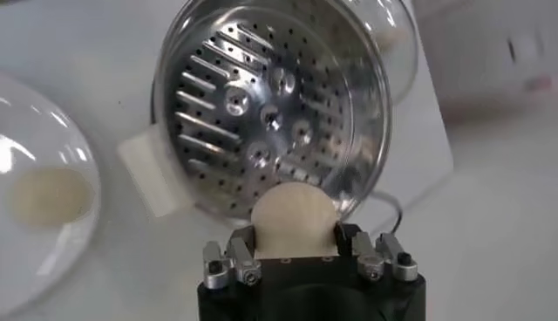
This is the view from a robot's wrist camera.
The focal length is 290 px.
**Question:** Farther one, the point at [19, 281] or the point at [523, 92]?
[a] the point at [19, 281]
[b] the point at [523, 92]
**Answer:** b

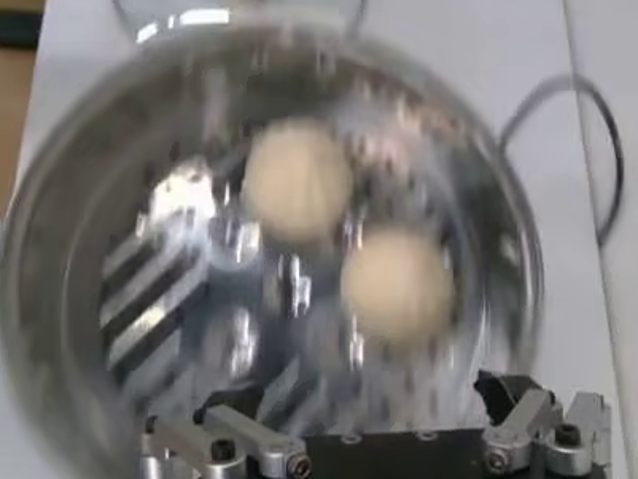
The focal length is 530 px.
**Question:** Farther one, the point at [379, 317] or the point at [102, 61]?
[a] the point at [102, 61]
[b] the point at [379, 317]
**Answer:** a

